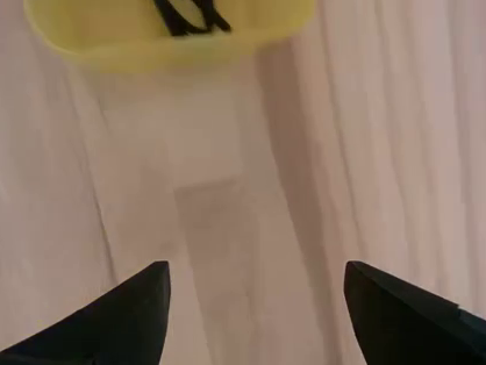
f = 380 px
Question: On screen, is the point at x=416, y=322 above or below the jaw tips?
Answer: In the photo, the point at x=416, y=322 is below the jaw tips.

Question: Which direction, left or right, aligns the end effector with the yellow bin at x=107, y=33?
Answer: To line up with the yellow bin, the gripper must shift left.

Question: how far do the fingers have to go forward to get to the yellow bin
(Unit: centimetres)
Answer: Looking down the gripper's axis, the fingertips are behind the yellow bin by 14.5 cm.

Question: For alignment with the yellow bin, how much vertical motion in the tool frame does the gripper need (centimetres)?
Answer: The TCP, moving up or down in the tool frame to center on the yellow bin, needs to go 7.6 cm up.

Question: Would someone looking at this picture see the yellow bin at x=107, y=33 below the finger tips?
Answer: No.

